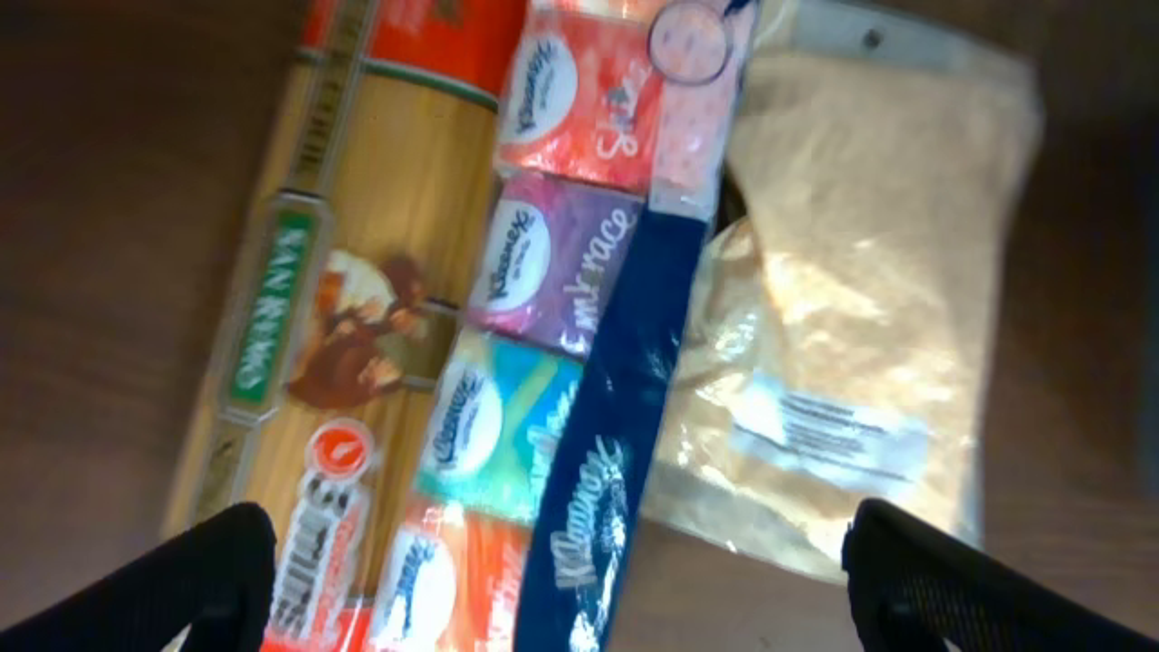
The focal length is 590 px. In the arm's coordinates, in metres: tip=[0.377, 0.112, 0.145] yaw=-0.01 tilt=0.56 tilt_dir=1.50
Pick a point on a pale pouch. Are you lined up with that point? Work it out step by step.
Pale pouch: at (823, 415)
Where the gripper would land: (566, 469)
Error right in the picture ≈ 0.101 m
Error up in the picture ≈ 0.014 m
Picture right, in the arm's axes = (cos(yaw), sin(yaw)) = (cos(-0.01), sin(-0.01)) = (1.000, -0.010)
Picture up, in the arm's axes = (-sin(yaw), cos(yaw)) = (0.010, 1.000)
Move = error right × picture right + error up × picture up = 0.101 × (1.000, -0.010) + 0.014 × (0.010, 1.000) = (0.101, 0.013) m
Target = tip + move = (0.377, 0.112) + (0.101, 0.013) = (0.478, 0.125) m
Distance to move = √(0.101² + 0.013²) = 0.102 m
Lined up (within 0.02 m)? 0.102 ≥ 0.02, so no
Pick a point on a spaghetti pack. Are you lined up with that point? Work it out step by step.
Spaghetti pack: at (428, 415)
Where the gripper would land: (566, 469)
Error right in the picture ≈ -0.044 m
Error up in the picture ≈ 0.015 m
Picture right, in the arm's axes = (cos(yaw), sin(yaw)) = (cos(-0.01), sin(-0.01)) = (1.000, -0.010)
Picture up, in the arm's axes = (-sin(yaw), cos(yaw)) = (0.010, 1.000)
Move = error right × picture right + error up × picture up = -0.044 × (1.000, -0.010) + 0.015 × (0.010, 1.000) = (-0.044, 0.015) m
Target = tip + move = (0.377, 0.112) + (-0.044, 0.015) = (0.333, 0.127) m
Distance to move = √((-0.044)² + 0.015²) = 0.046 m
Lined up (within 0.02 m)? 0.046 ≥ 0.02, so no
